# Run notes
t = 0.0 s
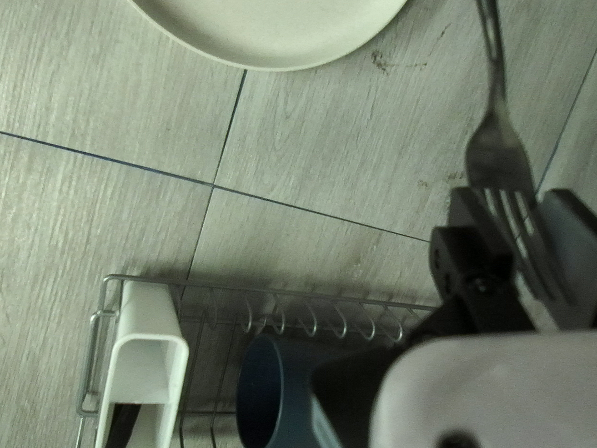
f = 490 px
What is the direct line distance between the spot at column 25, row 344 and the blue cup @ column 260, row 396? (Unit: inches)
7.3

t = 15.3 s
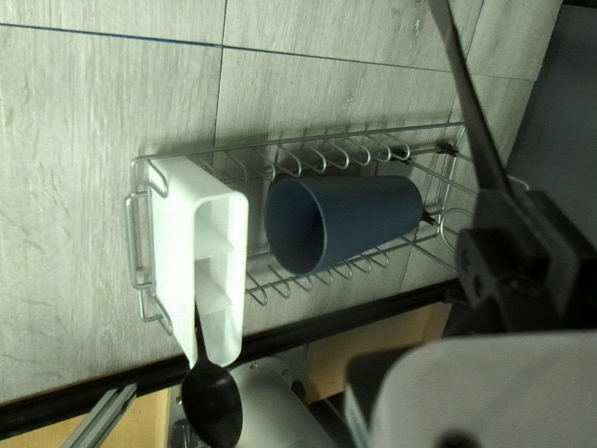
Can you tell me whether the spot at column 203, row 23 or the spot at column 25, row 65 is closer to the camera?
spot at column 25, row 65

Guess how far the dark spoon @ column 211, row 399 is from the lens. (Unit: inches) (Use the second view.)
13.6

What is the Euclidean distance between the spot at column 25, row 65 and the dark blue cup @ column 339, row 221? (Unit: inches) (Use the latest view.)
10.1

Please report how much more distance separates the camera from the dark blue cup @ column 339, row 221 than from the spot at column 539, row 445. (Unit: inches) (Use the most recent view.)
14.0

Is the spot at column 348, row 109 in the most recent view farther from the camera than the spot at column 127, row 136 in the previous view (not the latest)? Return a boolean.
true

